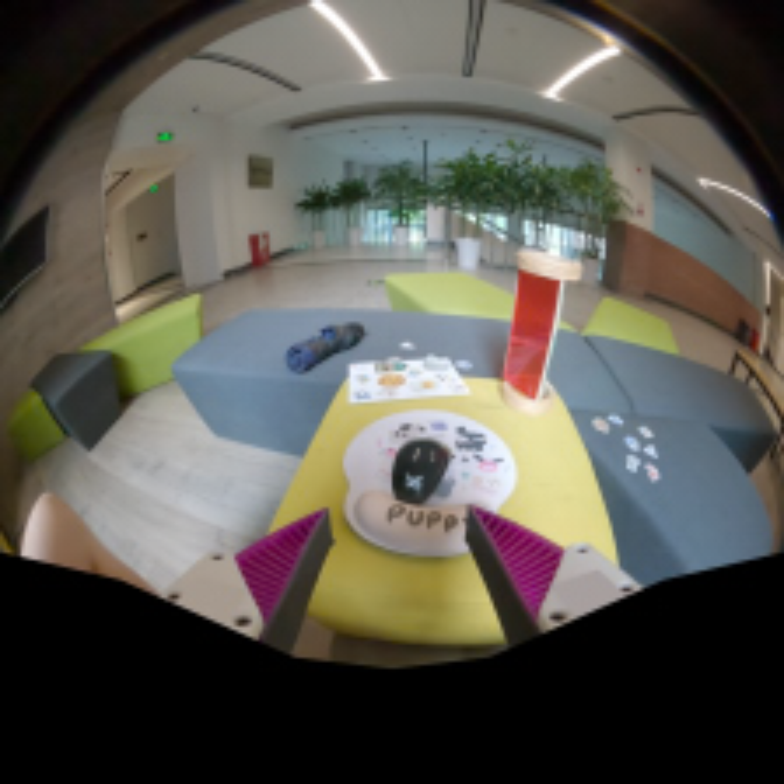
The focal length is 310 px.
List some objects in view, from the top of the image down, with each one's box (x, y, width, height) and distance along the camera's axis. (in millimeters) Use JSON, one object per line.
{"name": "green potted plant", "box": [430, 147, 70, 123], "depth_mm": 3187}
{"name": "framed picture", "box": [248, 158, 25, 31], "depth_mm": 4156}
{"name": "green potted plant", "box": [374, 161, 53, 84], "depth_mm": 5215}
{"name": "green potted plant", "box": [567, 161, 63, 119], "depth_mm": 2789}
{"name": "green potted plant", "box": [332, 178, 39, 67], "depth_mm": 5350}
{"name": "green potted plant", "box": [294, 182, 38, 66], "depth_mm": 5479}
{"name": "red fire extinguisher box", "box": [248, 231, 22, 35], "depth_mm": 4569}
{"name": "red cylindrical tower", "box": [504, 248, 77, 165], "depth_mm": 386}
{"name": "lime green ottoman", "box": [385, 273, 129, 49], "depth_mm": 1271}
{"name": "lime green ottoman", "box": [80, 294, 123, 105], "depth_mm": 1206}
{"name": "lime green ottoman", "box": [581, 298, 98, 56], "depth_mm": 1108}
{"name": "black computer mouse", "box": [392, 438, 60, 66], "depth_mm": 338}

